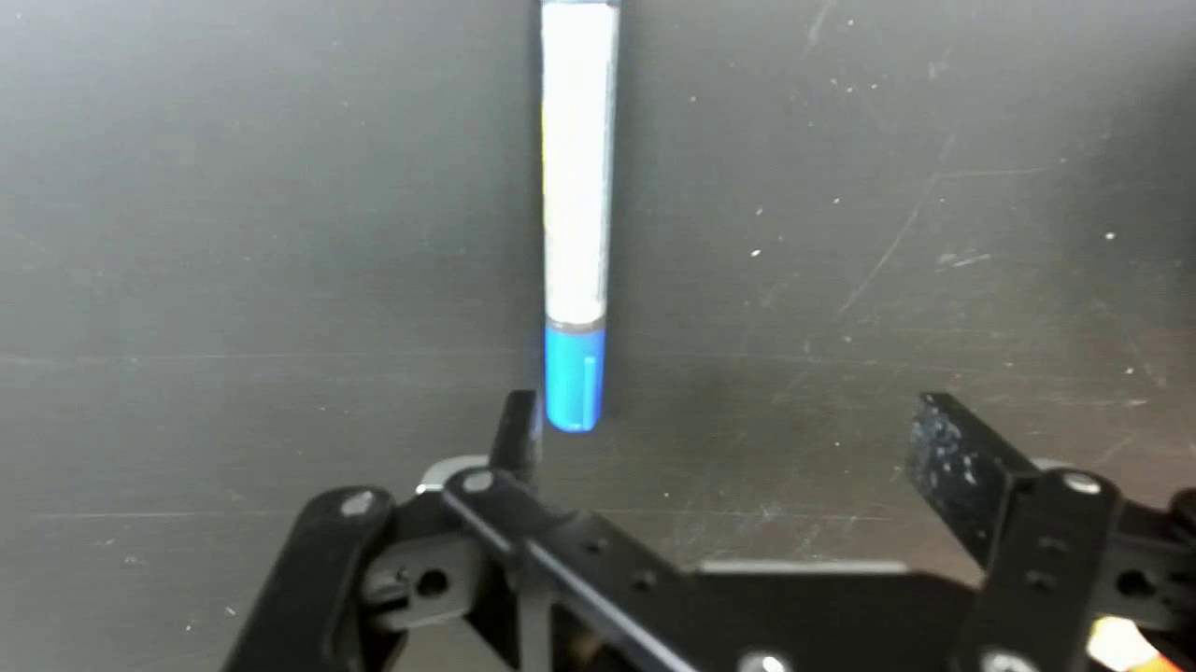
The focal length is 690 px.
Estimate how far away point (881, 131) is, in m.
0.202
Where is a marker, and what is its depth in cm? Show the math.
Pixel: (575, 367)
Edge pixels: (543, 216), (608, 216)
Size in the image = 608 - 543 = 65 px
True size ~ 1.8 cm
Depth = focal length * true size / size in the image = 690 * 1.8 / 65 = 19.1 cm
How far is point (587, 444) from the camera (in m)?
0.238
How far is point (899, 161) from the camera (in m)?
0.207
